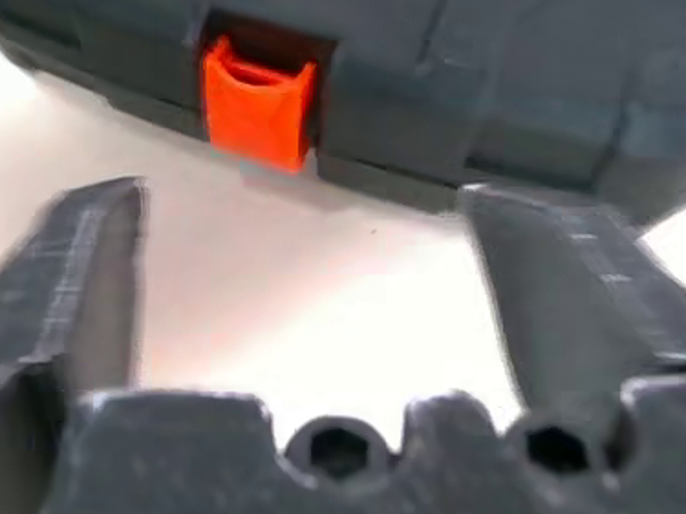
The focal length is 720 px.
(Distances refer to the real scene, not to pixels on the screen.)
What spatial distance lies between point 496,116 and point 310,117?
0.142 feet

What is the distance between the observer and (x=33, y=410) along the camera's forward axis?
7.1 centimetres

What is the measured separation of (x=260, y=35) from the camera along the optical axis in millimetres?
157

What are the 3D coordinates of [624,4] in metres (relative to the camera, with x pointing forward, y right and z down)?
(0.160, 0.061, -0.055)

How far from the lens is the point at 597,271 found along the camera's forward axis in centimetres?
7.6

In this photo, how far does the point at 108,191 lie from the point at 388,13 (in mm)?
87

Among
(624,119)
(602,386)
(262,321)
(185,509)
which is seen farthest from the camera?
(262,321)

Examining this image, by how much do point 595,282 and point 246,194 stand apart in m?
0.162

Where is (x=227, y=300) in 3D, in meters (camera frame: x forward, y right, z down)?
(0.213, -0.034, 0.013)

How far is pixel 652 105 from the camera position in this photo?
15.3 cm

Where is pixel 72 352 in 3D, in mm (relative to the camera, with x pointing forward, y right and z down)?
(70, -27, 9)

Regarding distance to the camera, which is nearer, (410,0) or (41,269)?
(41,269)

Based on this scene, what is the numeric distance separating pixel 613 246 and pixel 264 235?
151 mm

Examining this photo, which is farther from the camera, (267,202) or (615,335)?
(267,202)

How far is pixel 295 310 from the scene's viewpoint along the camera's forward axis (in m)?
0.213

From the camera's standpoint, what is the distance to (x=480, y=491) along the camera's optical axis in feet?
0.191

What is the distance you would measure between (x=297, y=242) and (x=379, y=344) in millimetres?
39

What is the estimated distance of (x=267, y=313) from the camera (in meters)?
0.212

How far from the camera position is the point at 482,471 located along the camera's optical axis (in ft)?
0.195

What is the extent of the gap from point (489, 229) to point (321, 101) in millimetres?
72

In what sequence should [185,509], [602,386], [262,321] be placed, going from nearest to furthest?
1. [185,509]
2. [602,386]
3. [262,321]

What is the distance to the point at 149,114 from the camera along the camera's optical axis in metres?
0.193
